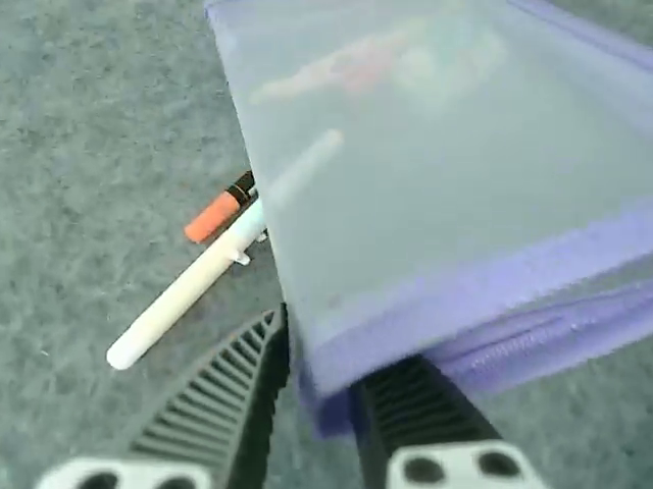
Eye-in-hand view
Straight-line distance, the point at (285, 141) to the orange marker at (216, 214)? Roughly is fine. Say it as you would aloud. four centimetres
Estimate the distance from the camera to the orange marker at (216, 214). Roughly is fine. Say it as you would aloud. eighteen centimetres
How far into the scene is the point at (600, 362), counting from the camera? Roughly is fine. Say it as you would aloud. eighteen centimetres
